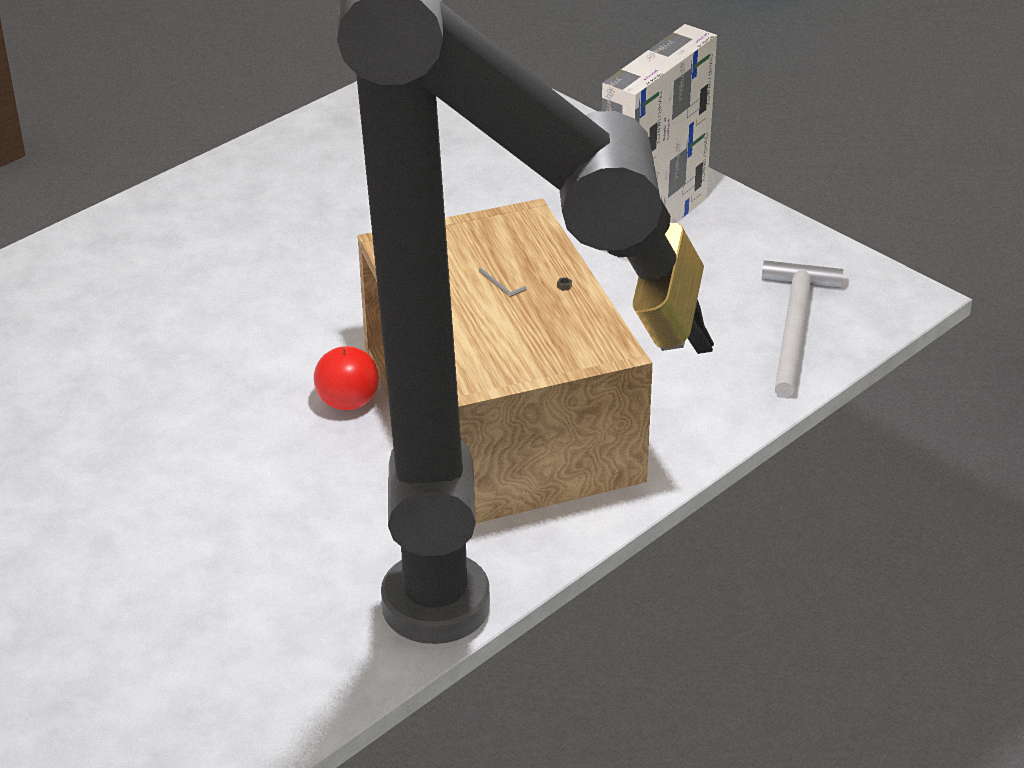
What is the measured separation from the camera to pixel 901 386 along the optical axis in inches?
152.61

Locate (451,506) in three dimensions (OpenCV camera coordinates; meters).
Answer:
(-0.064, 0.130, 2.125)

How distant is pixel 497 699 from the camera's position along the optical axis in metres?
3.25

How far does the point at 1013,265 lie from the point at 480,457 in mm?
2176

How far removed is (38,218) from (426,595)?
2397 millimetres

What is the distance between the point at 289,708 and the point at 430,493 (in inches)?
11.34

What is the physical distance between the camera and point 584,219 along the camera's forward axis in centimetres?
187.9

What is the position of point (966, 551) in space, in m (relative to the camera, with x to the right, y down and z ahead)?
(0.798, 0.294, 3.511)

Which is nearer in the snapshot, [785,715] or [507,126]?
[507,126]

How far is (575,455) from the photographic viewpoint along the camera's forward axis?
2.39m

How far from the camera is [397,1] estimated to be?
5.753 feet

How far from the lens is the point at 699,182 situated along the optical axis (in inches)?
114.59

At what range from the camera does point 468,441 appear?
231.6 cm

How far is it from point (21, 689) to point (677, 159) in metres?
1.19

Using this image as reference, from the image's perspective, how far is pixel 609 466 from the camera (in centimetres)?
241.8

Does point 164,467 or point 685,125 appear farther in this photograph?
point 685,125

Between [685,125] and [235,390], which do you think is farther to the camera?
[685,125]
